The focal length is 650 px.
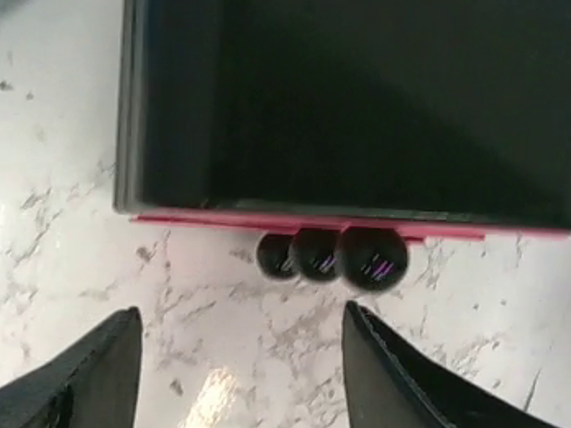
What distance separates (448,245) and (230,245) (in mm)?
156

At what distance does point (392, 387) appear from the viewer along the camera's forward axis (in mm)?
98

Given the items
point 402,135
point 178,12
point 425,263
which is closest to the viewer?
point 178,12

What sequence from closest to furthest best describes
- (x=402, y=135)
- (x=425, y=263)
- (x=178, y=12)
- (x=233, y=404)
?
(x=178, y=12) < (x=402, y=135) < (x=233, y=404) < (x=425, y=263)

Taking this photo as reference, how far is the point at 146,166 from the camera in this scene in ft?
0.727

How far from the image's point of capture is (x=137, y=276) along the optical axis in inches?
15.20

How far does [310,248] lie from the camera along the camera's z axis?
1.025 feet

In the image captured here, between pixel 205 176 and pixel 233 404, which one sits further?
pixel 233 404

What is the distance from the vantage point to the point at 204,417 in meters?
0.399

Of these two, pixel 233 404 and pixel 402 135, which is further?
pixel 233 404

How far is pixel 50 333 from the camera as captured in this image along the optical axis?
1.213 ft

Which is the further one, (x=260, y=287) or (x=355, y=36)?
(x=260, y=287)

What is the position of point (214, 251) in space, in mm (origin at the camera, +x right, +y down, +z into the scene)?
(-45, 24, 401)

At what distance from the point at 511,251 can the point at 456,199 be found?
0.806 feet

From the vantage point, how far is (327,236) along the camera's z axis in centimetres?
31.3

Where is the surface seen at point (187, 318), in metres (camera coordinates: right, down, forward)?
(-0.061, 0.066, 0.396)

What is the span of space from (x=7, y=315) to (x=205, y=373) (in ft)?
0.409

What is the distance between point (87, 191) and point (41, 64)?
7.8cm

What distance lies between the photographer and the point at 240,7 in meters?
0.222

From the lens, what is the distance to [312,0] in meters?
0.230

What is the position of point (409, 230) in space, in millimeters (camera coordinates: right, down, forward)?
(52, 7, 276)

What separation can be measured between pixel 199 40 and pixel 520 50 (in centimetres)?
12.6

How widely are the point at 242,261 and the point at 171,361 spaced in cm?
7.6
